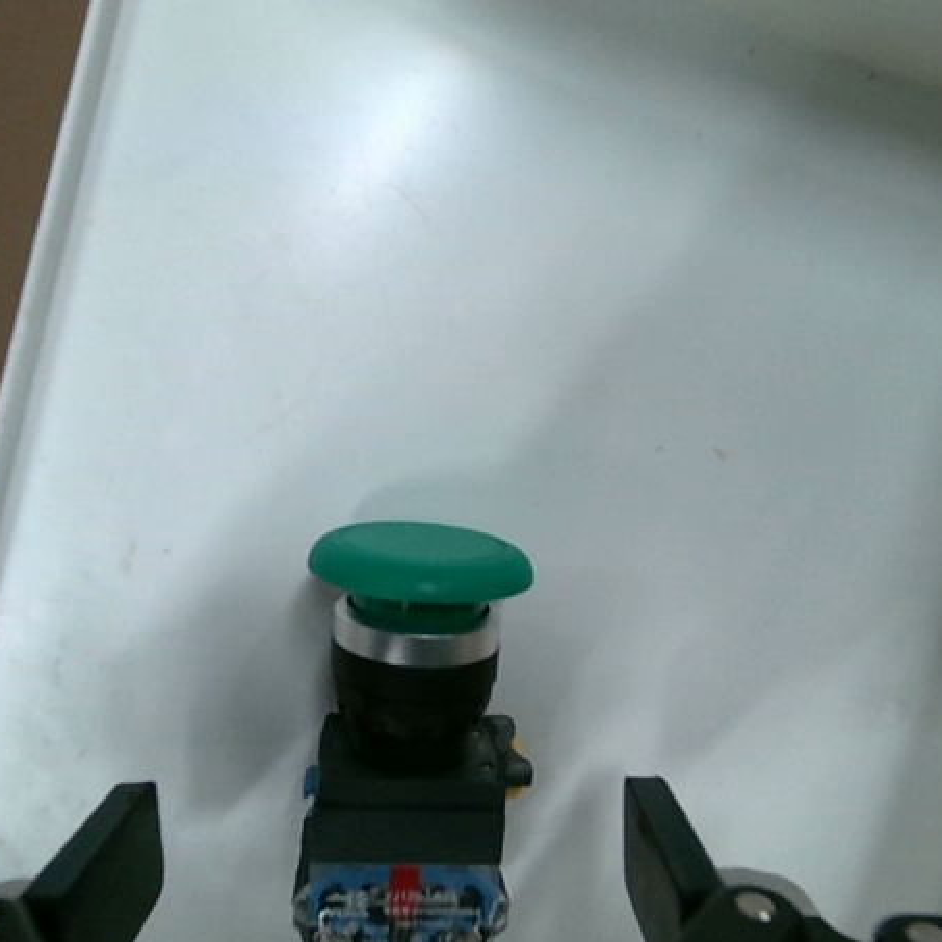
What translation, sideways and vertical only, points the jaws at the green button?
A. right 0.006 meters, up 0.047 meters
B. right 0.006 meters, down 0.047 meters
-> A. right 0.006 meters, up 0.047 meters
